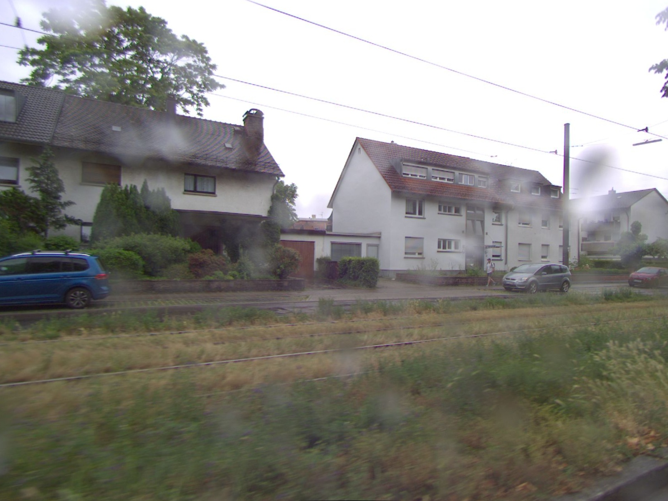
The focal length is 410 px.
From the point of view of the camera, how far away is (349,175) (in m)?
34.5

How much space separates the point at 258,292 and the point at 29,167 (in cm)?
1117

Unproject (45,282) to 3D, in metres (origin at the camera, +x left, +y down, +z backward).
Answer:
(8.46, 0.89, -12.50)

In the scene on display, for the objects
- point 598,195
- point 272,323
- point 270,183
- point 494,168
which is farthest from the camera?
point 598,195

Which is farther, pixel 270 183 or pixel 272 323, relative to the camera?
pixel 270 183

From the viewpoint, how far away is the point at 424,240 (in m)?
30.5

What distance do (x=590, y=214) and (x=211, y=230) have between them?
55875 millimetres

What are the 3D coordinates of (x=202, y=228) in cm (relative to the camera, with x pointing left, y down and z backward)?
(737, -121, -2350)

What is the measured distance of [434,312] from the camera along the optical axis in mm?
11573

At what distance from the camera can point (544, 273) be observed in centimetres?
2273

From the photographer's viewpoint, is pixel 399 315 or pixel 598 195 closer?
pixel 399 315

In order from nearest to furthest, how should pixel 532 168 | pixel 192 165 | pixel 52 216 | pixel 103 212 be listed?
pixel 103 212 → pixel 52 216 → pixel 192 165 → pixel 532 168

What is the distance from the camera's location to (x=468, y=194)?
32.0 metres

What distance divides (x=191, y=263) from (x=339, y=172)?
771 inches

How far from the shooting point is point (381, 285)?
21966 millimetres

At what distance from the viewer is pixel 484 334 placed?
27.5 feet

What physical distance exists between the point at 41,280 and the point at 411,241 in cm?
2275

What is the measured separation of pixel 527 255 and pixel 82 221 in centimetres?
3328

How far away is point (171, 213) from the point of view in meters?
20.3

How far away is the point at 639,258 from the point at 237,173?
1555 inches

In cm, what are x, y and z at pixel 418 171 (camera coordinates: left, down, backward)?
(-659, -588, -3162)

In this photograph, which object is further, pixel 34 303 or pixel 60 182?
pixel 60 182

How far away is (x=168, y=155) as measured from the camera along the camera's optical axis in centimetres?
2189
